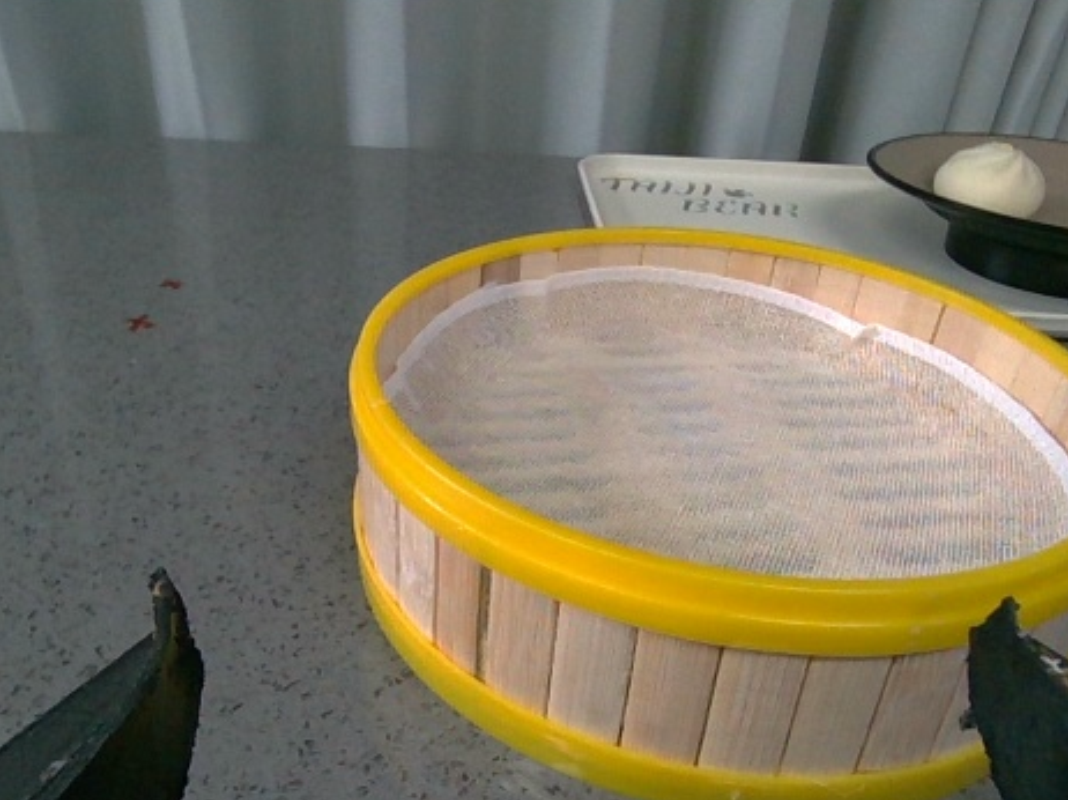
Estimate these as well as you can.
Query: What would you say the width of the cream-white bun is? Report lengths in millimetres.
Result: 55 mm
Query: Need the closer of the white tray and the yellow-rimmed wooden steamer basket to the camera.
Result: the yellow-rimmed wooden steamer basket
